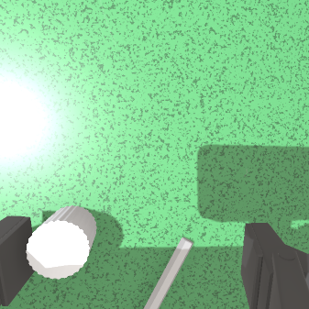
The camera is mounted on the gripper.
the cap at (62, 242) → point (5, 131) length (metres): 0.054
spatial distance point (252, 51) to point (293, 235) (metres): 0.092
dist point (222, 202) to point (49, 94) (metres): 0.088
